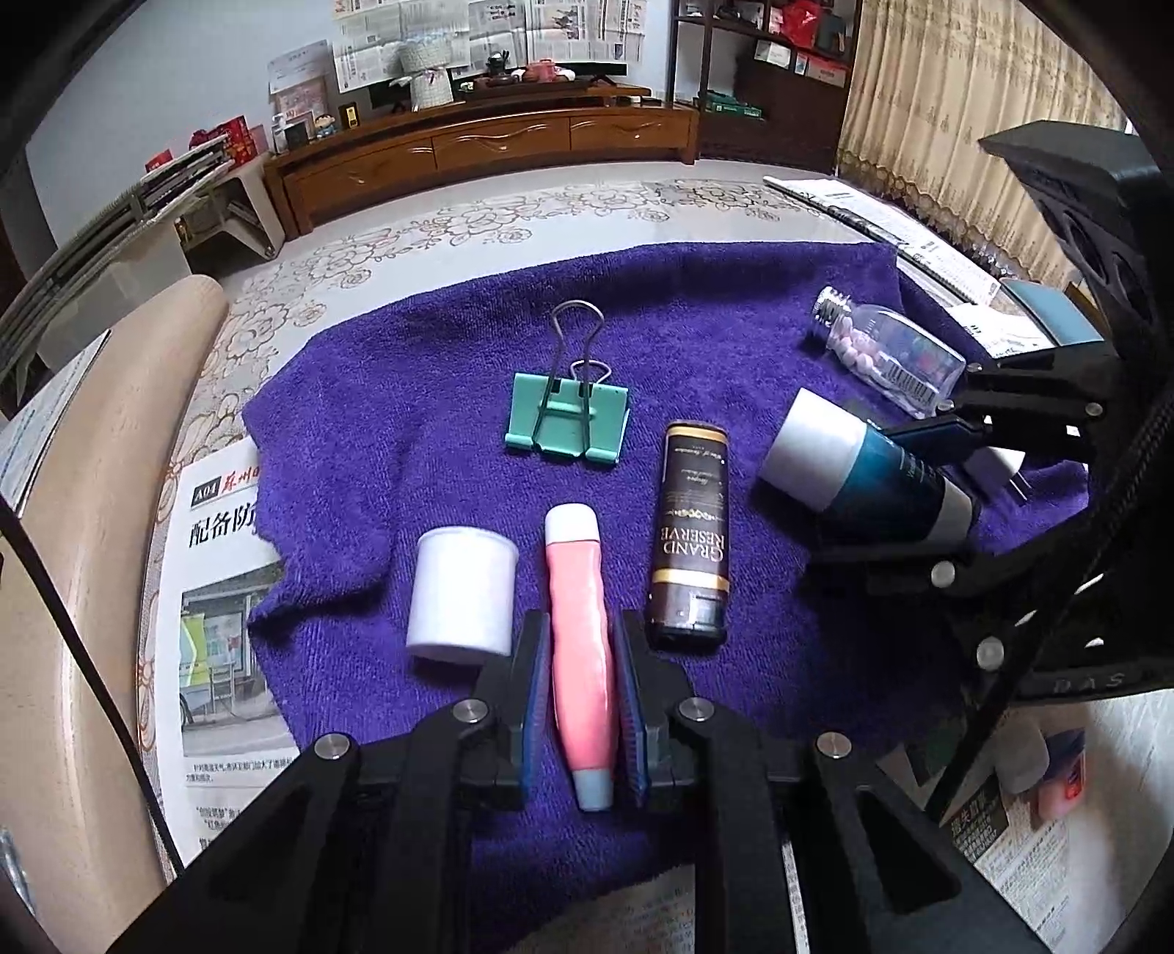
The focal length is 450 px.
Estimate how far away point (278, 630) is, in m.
0.093
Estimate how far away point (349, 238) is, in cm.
30.2
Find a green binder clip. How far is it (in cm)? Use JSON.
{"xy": [569, 419], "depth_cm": 15.6}
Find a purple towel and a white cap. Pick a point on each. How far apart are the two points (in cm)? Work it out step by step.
Purple towel: pixel (381, 428), depth ≈ 15.5 cm
White cap: pixel (569, 521), depth ≈ 13.8 cm
Offset in the image plane ≈ 7.9 cm
Depth offset = 15.5 - 13.8 = 1.7 cm
Straight-line distance = sqrt(offset in the image plane^2 + depth offset^2) = sqrt(7.9^2 + 1.7^2) = 8.1 cm
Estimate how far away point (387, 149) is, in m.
1.206
